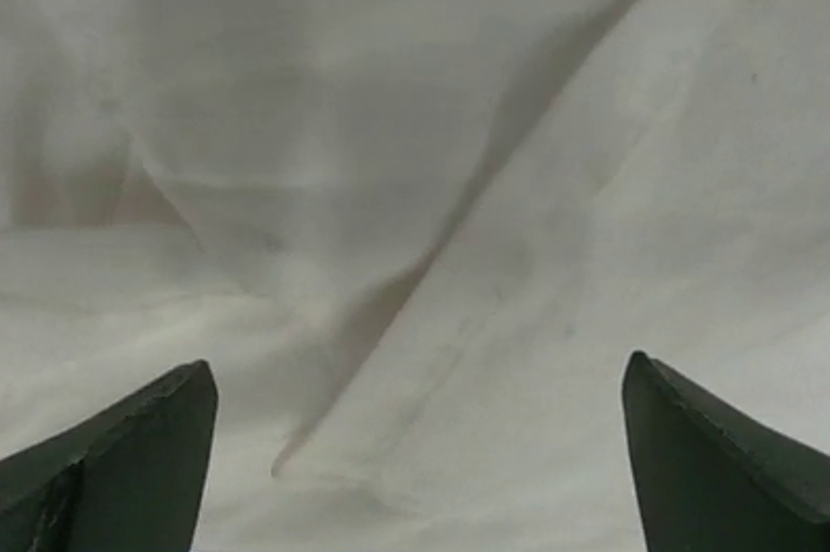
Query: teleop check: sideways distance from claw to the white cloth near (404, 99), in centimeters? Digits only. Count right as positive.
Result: -0.2
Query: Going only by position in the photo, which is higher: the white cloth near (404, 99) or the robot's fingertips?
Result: the white cloth near (404, 99)
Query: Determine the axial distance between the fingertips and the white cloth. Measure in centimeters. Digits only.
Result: 5.2
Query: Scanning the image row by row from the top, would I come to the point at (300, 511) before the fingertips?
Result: no
